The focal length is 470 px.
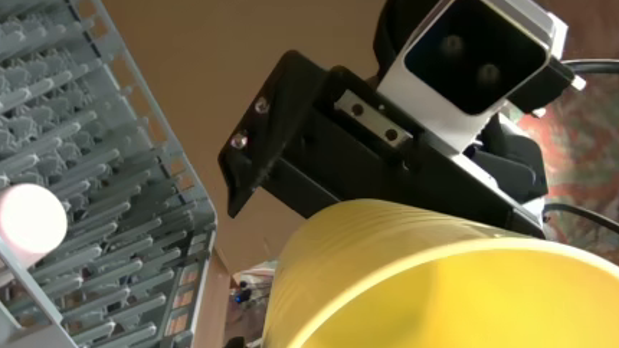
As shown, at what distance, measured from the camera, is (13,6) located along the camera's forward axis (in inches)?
20.86

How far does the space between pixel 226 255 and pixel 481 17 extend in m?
0.939

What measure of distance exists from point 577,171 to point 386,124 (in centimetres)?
301.2

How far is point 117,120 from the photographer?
27.01 inches

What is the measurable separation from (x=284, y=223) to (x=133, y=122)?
431mm

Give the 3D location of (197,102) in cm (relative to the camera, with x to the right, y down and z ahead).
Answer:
(-22.4, -14.1, 91.9)

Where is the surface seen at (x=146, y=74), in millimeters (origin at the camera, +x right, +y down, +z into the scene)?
(-321, -196, 894)

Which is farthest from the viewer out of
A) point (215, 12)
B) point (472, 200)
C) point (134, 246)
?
point (215, 12)

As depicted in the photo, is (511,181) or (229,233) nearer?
(511,181)

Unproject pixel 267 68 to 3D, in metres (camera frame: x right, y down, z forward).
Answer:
(-0.084, -0.203, 0.905)

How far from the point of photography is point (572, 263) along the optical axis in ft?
0.284

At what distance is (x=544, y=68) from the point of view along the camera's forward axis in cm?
18.2

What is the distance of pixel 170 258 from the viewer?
1.979ft

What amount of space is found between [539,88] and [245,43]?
0.760m

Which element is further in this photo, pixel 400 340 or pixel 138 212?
pixel 138 212

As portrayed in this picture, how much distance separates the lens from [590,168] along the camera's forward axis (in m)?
2.829

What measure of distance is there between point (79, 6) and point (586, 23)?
2.514m

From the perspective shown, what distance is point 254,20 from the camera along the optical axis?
0.875 meters

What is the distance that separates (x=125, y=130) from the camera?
2.281 feet

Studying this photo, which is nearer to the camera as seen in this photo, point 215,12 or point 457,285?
point 457,285

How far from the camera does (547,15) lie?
0.602ft

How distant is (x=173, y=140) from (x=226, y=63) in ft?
0.737

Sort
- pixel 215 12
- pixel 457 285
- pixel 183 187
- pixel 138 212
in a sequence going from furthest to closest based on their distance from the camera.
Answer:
pixel 215 12 > pixel 183 187 > pixel 138 212 > pixel 457 285
